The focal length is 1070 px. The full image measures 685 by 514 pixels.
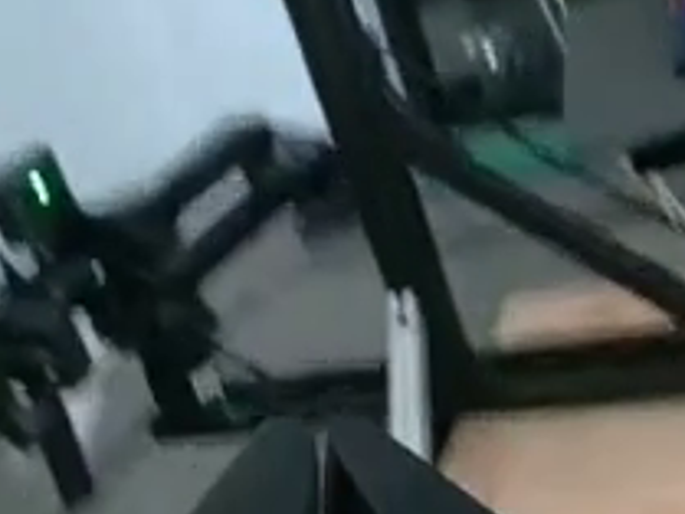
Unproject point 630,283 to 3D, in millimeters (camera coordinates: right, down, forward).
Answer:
(193, 18, 758)

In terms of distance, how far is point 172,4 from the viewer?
3020mm

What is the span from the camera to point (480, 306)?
874mm

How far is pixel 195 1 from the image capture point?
303.3cm

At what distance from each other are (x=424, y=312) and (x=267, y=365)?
21.9 centimetres

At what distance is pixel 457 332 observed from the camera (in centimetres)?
79.9

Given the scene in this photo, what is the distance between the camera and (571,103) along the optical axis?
126.9 centimetres

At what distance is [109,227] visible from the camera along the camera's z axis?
82.7 cm

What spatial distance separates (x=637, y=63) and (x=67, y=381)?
32.83 inches

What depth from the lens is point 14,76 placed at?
2951 millimetres

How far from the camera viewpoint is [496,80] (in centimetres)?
347.2

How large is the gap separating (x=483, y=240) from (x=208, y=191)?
252 millimetres

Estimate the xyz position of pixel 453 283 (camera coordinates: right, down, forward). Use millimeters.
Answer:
(80, 20, 820)

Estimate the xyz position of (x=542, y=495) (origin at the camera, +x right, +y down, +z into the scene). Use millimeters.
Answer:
(124, 153, 698)

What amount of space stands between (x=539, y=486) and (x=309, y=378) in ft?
0.904

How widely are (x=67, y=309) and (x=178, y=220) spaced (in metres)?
0.158

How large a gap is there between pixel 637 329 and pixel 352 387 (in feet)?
0.749

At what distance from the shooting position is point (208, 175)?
0.945 m
